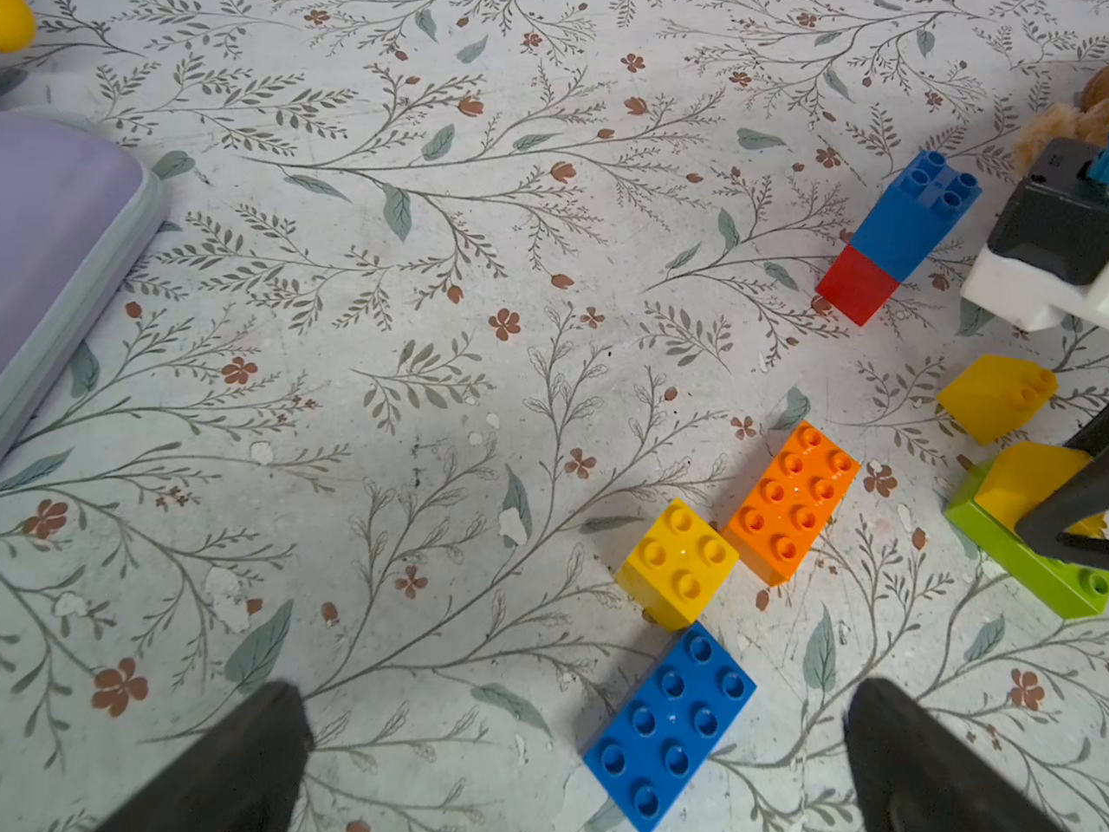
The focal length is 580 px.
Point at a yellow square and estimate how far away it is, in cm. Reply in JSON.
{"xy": [677, 564], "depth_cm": 21.4}
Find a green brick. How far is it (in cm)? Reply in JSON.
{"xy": [1057, 592], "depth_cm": 24.5}
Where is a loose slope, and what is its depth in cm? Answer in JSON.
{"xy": [994, 398], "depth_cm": 27.1}
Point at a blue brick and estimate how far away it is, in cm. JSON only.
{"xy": [668, 731], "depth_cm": 20.9}
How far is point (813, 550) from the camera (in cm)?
25.8
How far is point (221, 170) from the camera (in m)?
0.322
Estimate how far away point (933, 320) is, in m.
0.317
